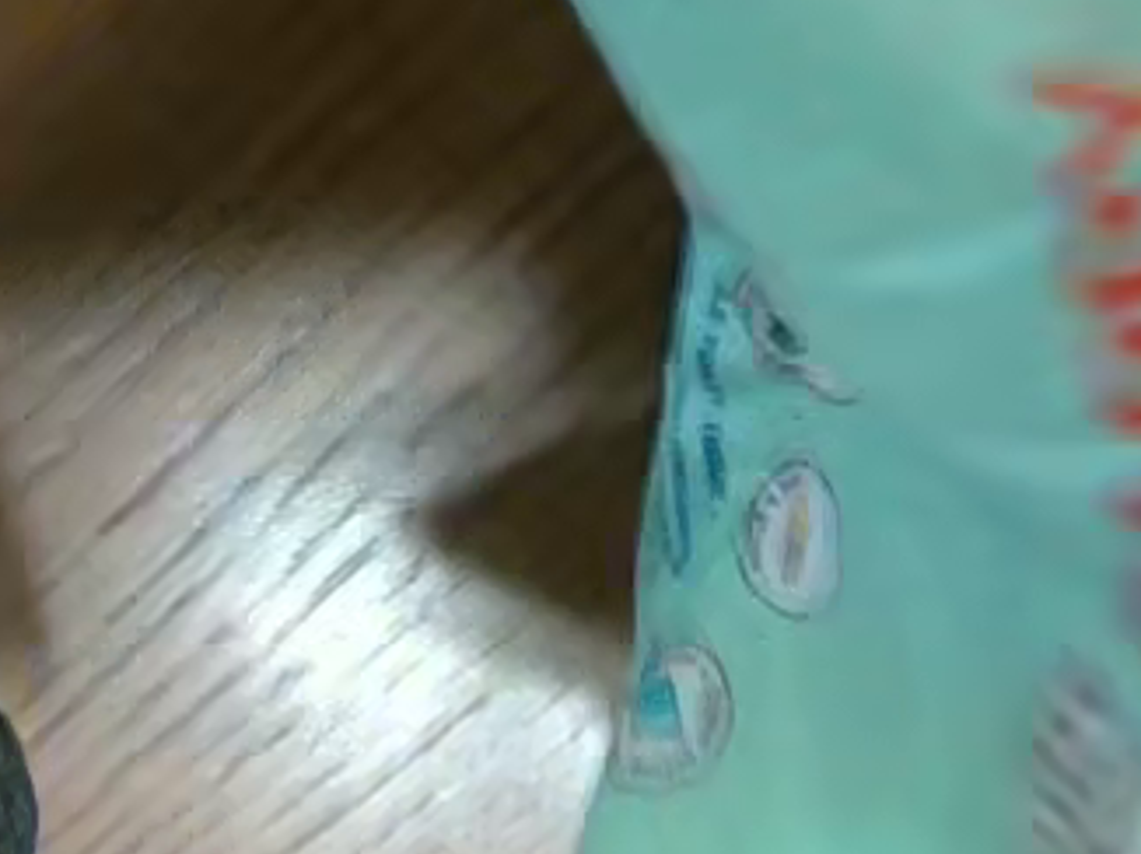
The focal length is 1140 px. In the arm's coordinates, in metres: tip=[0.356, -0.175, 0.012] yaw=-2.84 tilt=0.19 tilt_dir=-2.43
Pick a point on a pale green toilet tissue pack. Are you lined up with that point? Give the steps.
Pale green toilet tissue pack: at (953, 617)
Where the gripper would land: (534, 638)
Error right in the image ≈ 0.026 m
Error up in the image ≈ 0.020 m
Image right, in the arm's axes = (cos(yaw), sin(yaw)) = (cos(-2.84), sin(-2.84)) = (-0.955, -0.297)
Image up, in the arm's axes = (-sin(yaw), cos(yaw)) = (0.297, -0.955)
Move = error right × image right + error up × image up = 0.026 × (-0.955, -0.297) + 0.020 × (0.297, -0.955) = (-0.019, -0.027) m
Target = tip + move = (0.356, -0.175) + (-0.019, -0.027) = (0.337, -0.202) m
Length of the move = √((-0.019)² + (-0.027)²) = 0.033 m
Lined up (within 0.02 m)? 0.033 ≥ 0.02, so no
